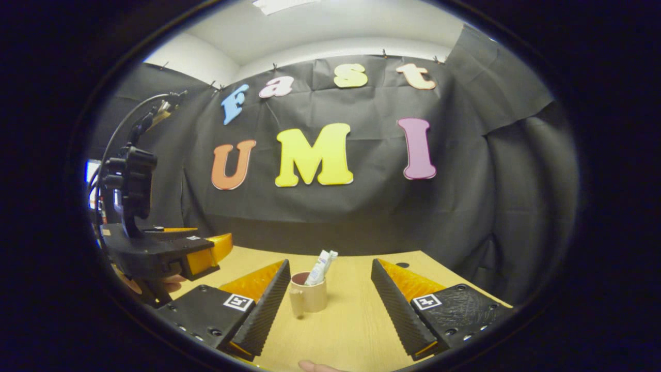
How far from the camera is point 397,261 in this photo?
21.27 inches

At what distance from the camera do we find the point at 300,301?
244 mm

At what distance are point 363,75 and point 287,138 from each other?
25.02 inches

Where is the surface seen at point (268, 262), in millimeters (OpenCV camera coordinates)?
(-255, 326, 566)

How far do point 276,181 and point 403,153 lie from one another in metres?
0.577

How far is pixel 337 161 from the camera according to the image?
689 millimetres

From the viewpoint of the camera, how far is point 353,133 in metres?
0.690

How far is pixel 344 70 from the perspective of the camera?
2.478 ft

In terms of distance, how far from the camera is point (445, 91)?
1.938 feet

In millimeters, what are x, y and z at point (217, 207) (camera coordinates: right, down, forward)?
(-632, 108, 742)

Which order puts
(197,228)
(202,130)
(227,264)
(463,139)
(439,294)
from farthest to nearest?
(202,130) → (197,228) → (463,139) → (227,264) → (439,294)

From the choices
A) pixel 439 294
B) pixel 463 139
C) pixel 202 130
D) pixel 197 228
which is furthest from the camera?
pixel 202 130

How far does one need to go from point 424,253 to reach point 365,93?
3.029ft

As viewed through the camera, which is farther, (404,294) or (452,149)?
(452,149)

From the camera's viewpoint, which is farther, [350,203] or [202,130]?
[202,130]

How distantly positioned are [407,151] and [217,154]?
1.027 metres

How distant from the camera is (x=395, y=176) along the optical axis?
63.3cm

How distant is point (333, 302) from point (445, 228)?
1.906 feet

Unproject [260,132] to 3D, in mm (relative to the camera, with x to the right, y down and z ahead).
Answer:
(-389, -358, 778)

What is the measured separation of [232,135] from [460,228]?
133.6 cm

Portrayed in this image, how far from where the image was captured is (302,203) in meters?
0.697

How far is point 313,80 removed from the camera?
0.775m

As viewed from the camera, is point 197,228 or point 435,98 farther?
point 197,228
